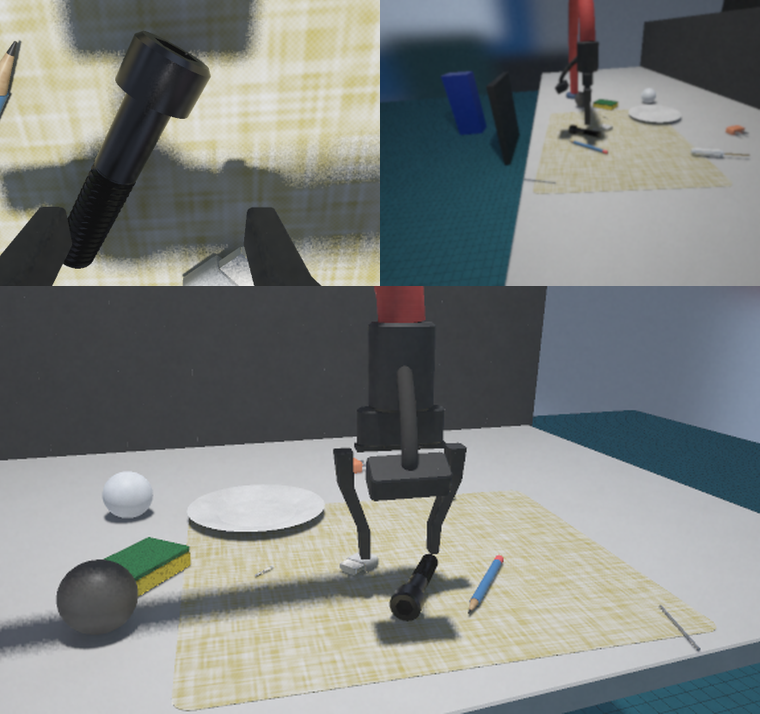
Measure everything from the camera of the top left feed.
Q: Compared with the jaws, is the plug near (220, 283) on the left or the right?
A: Right
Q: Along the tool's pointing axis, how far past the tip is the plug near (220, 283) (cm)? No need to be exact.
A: 3 cm
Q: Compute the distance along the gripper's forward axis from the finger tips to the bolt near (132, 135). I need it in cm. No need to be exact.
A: 2 cm
